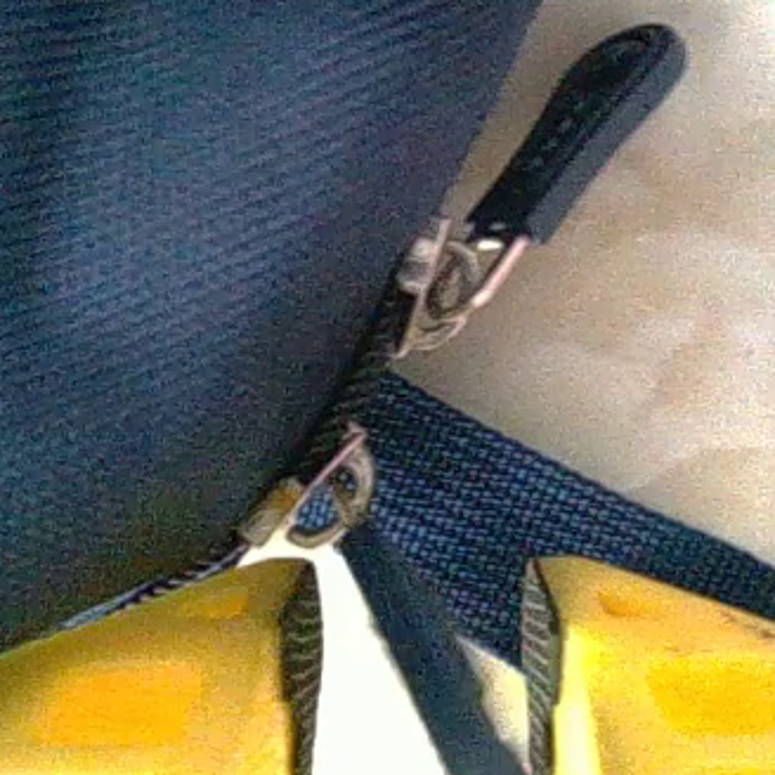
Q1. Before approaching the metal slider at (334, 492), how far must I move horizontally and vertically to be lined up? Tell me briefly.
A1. 0.9 centimeters left and 0.9 centimeters up, then it's aligned.

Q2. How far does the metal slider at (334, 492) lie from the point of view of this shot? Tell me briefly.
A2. 9.5 centimeters or so.

